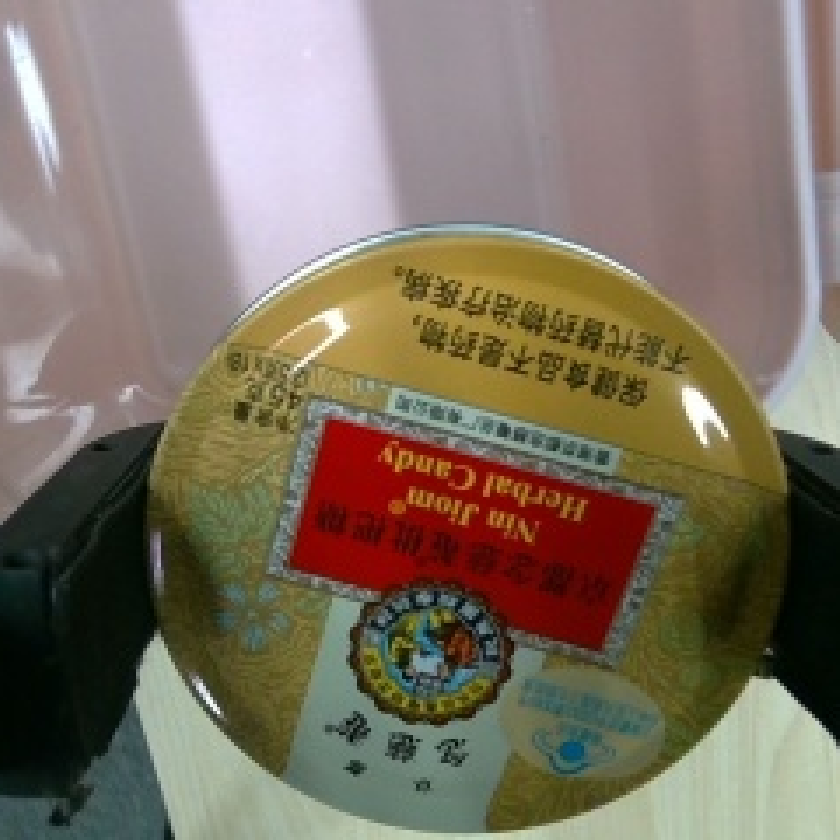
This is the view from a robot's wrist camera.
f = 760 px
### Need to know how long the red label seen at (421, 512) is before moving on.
Around 31 millimeters long.

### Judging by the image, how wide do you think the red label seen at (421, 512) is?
Looks like 12 millimeters.

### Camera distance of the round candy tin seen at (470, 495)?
Close to 69 millimeters.

